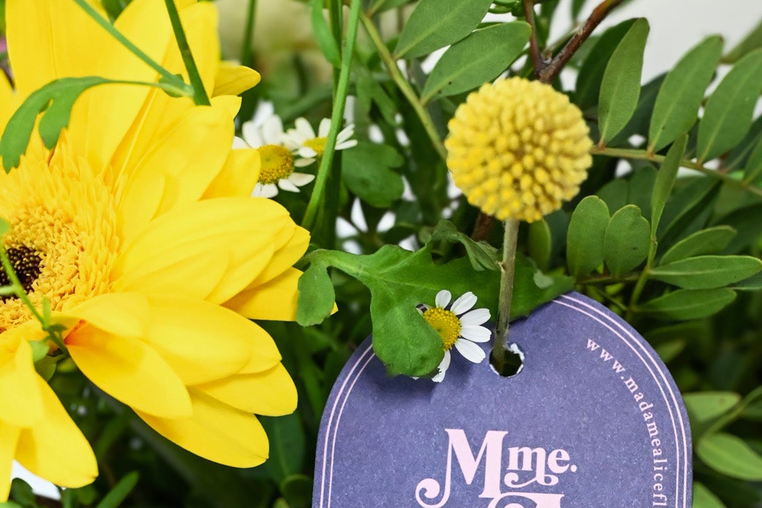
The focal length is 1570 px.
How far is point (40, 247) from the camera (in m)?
0.272
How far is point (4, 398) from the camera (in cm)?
24.8
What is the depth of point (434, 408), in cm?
28.3
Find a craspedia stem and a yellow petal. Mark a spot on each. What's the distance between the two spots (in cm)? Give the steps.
Craspedia stem: pixel (504, 294), depth: about 26.6 cm
Yellow petal: pixel (202, 249), depth: about 25.3 cm
Difference in the image plane: about 4.9 cm
Depth difference = 26.6 - 25.3 = 1.3 cm
Distance = sqrt(difference in the image plane^2 + depth difference^2) = sqrt(4.9^2 + 1.3^2) = 5.1 cm
